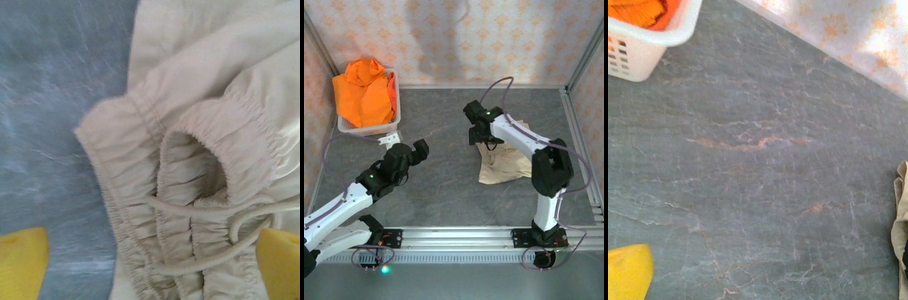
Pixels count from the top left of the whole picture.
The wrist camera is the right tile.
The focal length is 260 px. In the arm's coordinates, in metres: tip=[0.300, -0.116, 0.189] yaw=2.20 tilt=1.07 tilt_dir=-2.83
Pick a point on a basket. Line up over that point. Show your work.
Basket: pixel (627, 45)
Where the gripper would land: (682, 283)
Error right in the picture ≈ -0.093 m
Error up in the picture ≈ 0.179 m
Picture right, in the arm's axes = (cos(yaw), sin(yaw)) = (cos(2.20), sin(2.20)) = (-0.589, 0.808)
Picture up, in the arm's axes = (-sin(yaw), cos(yaw)) = (-0.808, -0.589)
Move = error right × picture right + error up × picture up = -0.093 × (-0.589, 0.808) + 0.179 × (-0.808, -0.589) = (-0.090, -0.181) m
Target = tip + move = (0.300, -0.116) + (-0.090, -0.181) = (0.210, -0.297) m
Distance to move = √((-0.090)² + (-0.181)²) = 0.202 m
Lined up to begin with (within 0.02 m)? 0.202 ≥ 0.02, so no
